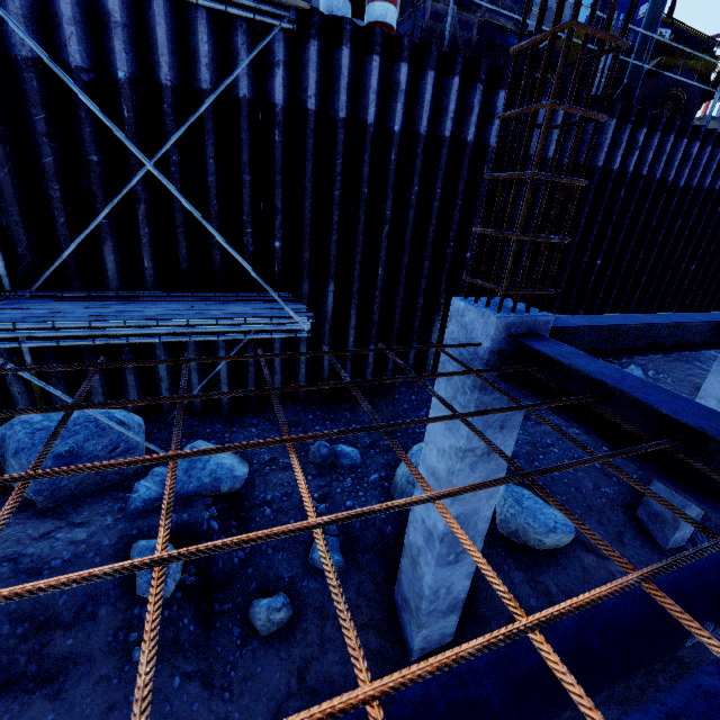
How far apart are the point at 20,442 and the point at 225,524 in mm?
2694

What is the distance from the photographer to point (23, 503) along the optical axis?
15.0 ft

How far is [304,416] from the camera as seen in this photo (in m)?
7.28

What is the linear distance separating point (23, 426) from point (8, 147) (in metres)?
3.58

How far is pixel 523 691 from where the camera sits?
297 centimetres

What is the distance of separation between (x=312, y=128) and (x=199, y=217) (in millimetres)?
2741

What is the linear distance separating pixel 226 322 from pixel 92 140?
3044 millimetres

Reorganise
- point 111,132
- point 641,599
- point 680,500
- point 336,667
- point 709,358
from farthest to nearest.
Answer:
1. point 709,358
2. point 680,500
3. point 111,132
4. point 336,667
5. point 641,599

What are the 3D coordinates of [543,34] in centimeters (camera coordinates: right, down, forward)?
(117, -207, 229)

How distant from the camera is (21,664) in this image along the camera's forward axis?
3.57 meters

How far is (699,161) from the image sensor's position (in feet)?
29.6

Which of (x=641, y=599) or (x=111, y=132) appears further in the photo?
(x=111, y=132)

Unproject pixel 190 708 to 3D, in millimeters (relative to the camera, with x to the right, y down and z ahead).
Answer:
(-1829, 3761, 3889)

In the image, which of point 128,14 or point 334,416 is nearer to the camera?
point 128,14

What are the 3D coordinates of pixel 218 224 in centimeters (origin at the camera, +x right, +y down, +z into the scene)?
(-226, -217, 577)

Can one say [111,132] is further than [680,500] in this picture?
No

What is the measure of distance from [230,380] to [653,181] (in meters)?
10.8

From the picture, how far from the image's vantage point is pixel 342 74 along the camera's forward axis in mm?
5543

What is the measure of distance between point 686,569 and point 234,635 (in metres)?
5.41

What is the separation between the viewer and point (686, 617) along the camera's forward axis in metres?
1.01

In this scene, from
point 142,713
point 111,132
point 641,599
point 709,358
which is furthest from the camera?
point 709,358

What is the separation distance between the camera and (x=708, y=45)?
35.6ft

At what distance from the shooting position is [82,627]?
3.80m
